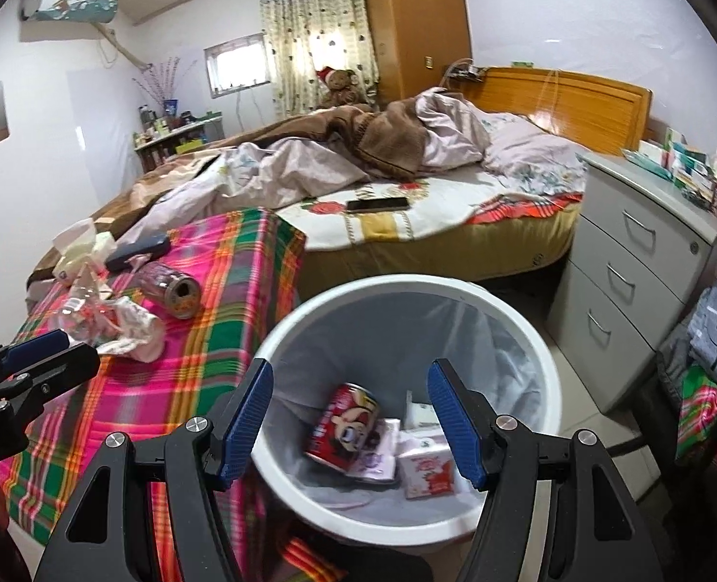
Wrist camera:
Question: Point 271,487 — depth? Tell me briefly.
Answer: 0.147m, roughly.

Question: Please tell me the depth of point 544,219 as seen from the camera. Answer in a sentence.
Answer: It's 0.644m away.

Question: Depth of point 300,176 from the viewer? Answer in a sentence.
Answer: Point 300,176 sits about 0.790m away.

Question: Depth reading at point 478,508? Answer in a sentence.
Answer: That's 0.126m.

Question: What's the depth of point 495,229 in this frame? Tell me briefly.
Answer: About 0.643m.

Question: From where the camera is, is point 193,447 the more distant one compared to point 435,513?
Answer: no

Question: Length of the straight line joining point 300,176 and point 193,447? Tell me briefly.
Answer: 0.823m

